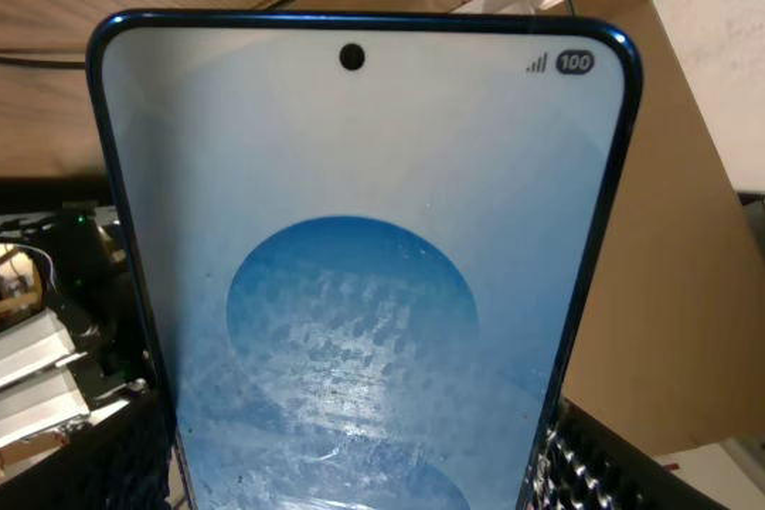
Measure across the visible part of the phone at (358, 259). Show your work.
Real size ~ 7.3 cm
Endpoints: (129, 259), (595, 259)
Apparent size = 595 - 129 = 466 px
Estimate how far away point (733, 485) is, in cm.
160.4
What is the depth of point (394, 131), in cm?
6.3
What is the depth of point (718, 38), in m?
0.66
